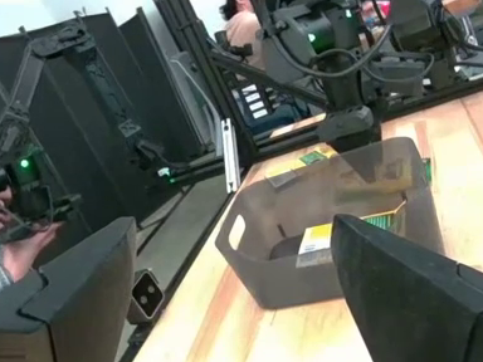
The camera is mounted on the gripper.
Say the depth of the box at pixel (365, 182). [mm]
Approx. 435 mm.
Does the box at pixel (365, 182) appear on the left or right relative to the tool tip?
Right.
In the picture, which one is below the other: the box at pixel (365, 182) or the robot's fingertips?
The robot's fingertips.
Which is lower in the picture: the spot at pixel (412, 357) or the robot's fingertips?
The spot at pixel (412, 357).
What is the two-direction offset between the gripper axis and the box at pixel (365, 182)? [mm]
Right 162 mm; down 107 mm.
